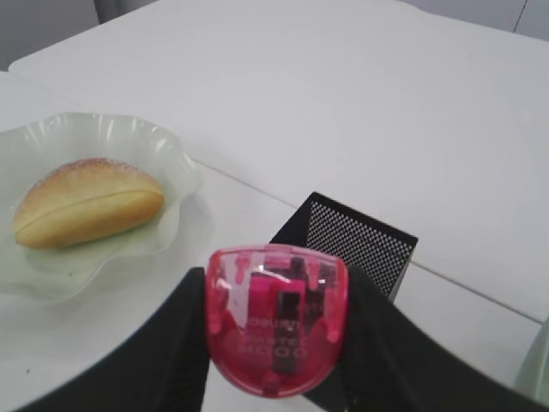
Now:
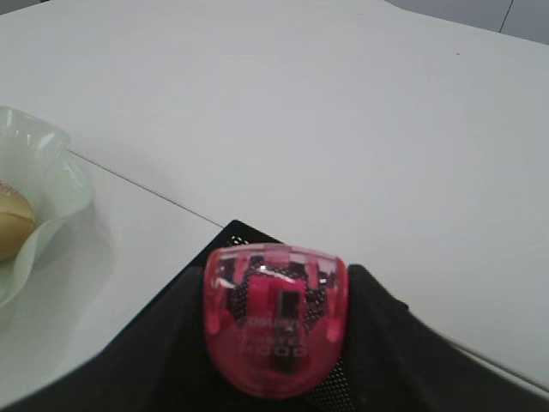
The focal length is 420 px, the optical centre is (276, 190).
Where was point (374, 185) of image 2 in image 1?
[398, 171]
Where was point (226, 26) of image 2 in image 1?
[271, 36]
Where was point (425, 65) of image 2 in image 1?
[443, 68]
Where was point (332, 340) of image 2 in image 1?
moved
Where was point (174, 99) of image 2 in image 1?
[238, 104]
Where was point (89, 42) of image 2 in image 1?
[163, 55]
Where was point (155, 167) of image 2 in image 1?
[231, 159]
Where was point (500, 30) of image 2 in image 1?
[514, 29]
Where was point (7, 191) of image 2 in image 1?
[147, 177]
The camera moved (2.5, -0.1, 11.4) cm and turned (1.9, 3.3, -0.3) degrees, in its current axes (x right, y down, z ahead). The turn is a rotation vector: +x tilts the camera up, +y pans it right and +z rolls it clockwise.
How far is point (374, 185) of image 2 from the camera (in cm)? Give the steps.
Match in image 1: (398, 171)
Lens distortion: small
With the camera's turn undone = (398, 171) rotated by (-1.9, -3.3, 0.3) degrees = (372, 186)
Parallax in x = 372 - 374 = -2 px, too small to triangulate
Depth by eye ~ 35.8 cm
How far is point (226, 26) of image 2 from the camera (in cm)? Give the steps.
Match in image 1: (271, 36)
Lens distortion: small
With the camera's turn undone = (271, 36) rotated by (-1.9, -3.3, 0.3) degrees = (248, 51)
Parallax in y = 51 - 26 = 25 px
Pixels from centre = 51 - 190 = -139 px
Depth = (focal length * move down - pixels from centre * move ahead) / parallax = (420 * (-0.1) - (-139) * 11.4) / 25 = (-42 - (-1584.6)) / 25 = 1542.6 / 25 = 61.7 cm
